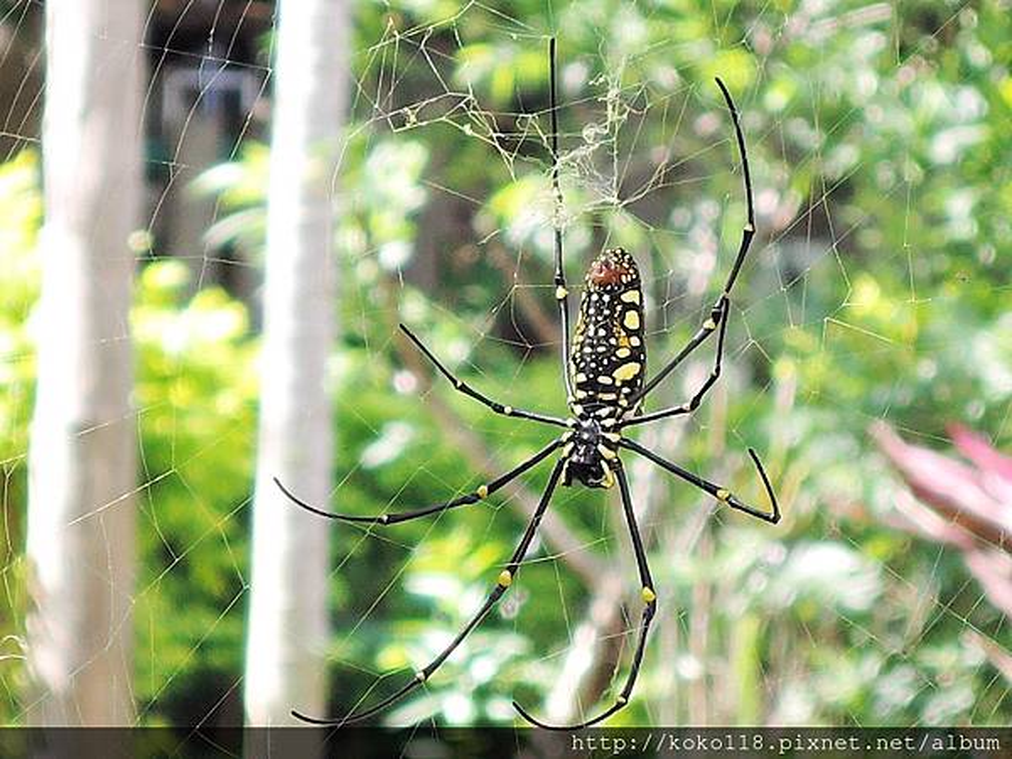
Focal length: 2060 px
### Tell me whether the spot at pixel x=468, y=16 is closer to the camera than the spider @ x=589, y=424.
No

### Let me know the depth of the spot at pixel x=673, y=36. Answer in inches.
~21.4 inches

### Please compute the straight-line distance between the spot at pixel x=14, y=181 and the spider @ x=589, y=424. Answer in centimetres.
~17.2 centimetres

